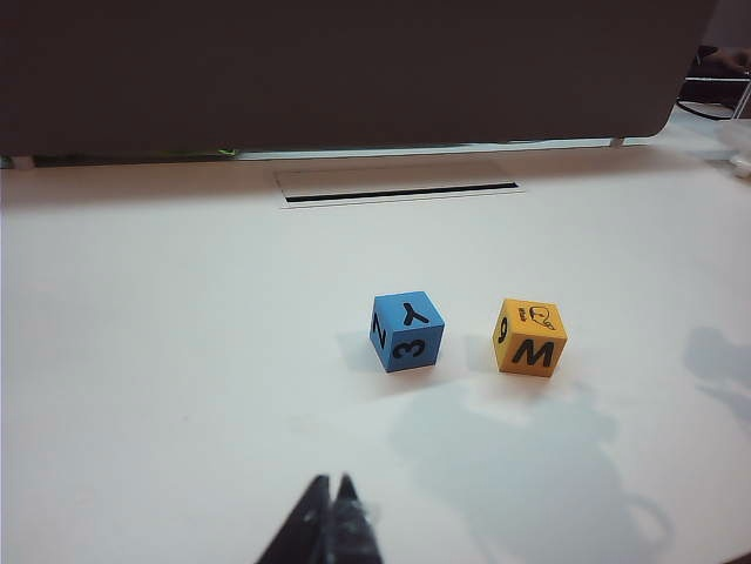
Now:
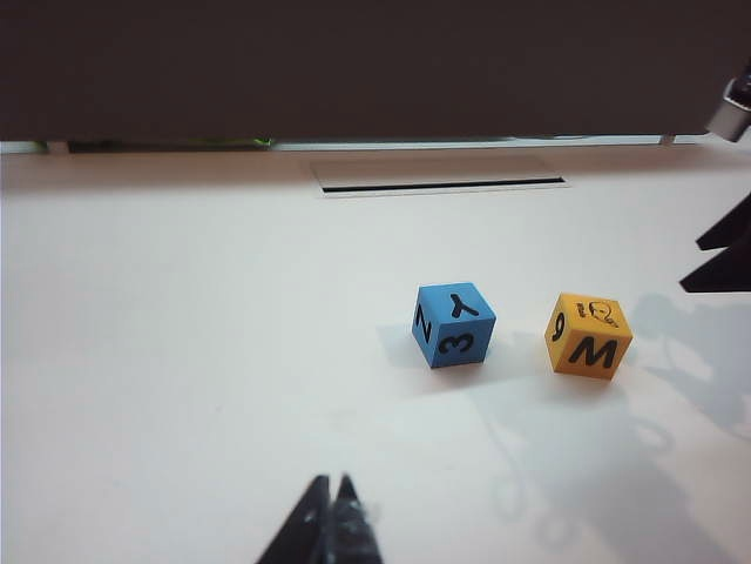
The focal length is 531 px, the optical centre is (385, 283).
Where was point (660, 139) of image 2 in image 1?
[610, 141]
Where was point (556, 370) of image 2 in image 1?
[501, 370]
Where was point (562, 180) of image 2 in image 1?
[515, 185]
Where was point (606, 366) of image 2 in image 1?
[545, 365]
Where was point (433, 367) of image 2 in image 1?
[389, 371]
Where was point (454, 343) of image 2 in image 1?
[407, 349]
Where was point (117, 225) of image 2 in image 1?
[84, 240]
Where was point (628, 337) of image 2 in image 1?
[563, 339]
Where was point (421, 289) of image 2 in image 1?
[376, 299]
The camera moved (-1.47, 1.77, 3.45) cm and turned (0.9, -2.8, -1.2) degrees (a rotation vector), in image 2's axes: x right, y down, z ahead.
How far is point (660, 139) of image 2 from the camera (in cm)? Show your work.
Same point in image 1: (610, 141)
Lens distortion: small
With the camera's turn undone = (610, 141) rotated by (-0.9, 2.8, 1.2) degrees = (643, 152)
Disparity in x = 643 - 660 = -17 px
Pixels from centre = 643 - 385 = 258 px
Depth = (focal length × move right - pixels from centre × move ahead) / disparity = (531 × (-1.47) - 258 × 3.45) / (-17) = (-780.57 - 890.1) / (-17) = -1670.67 / (-17) = 98.3 cm
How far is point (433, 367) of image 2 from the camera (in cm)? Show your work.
Same point in image 1: (389, 371)
Lens distortion: small
With the camera's turn undone = (389, 371) rotated by (-0.9, 2.8, 1.2) degrees = (413, 380)
Disparity in x = 413 - 433 = -20 px
Pixels from centre = 413 - 385 = 28 px
Depth = (focal length × move right - pixels from centre × move ahead) / disparity = (531 × (-1.47) - 28 × 3.45) / (-20) = (-780.57 - 96.6) / (-20) = -877.17 / (-20) = 43.9 cm
